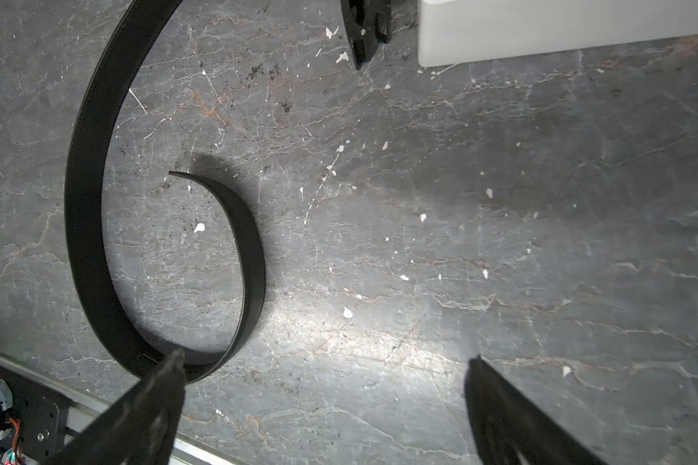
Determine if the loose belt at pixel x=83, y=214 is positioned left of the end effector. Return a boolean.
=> true
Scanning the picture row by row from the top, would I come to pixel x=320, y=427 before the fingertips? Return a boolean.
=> false
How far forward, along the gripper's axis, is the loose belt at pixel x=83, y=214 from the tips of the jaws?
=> 8.2 in
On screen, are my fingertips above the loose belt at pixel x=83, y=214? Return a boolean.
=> false
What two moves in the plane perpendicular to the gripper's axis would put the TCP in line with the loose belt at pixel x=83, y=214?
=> left 10.4 in, then down 2.3 in
